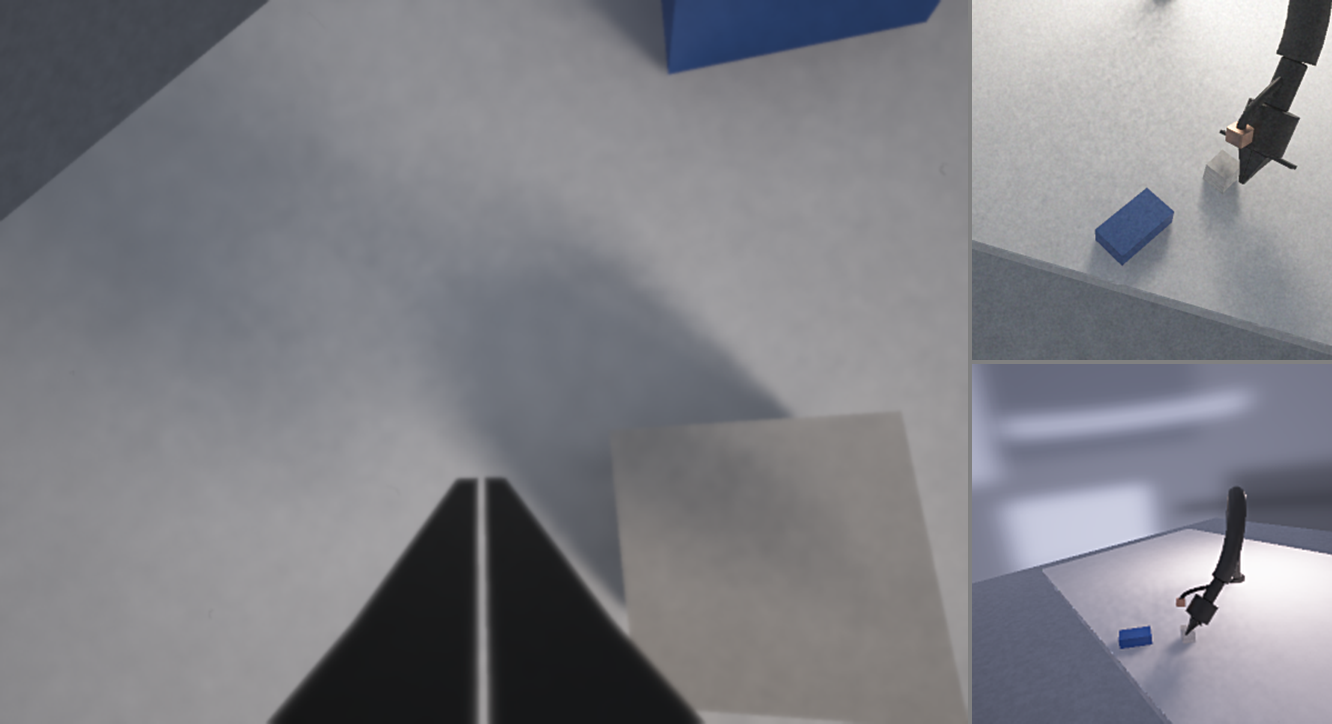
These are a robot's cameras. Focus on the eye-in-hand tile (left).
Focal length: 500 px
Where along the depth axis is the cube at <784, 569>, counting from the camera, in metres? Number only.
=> 0.071
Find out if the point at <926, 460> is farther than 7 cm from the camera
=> yes
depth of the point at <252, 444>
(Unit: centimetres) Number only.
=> 14.7
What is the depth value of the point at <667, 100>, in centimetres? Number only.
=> 13.1
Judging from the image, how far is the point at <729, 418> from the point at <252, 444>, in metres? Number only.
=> 0.129
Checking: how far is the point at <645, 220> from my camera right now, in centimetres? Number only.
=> 12.7
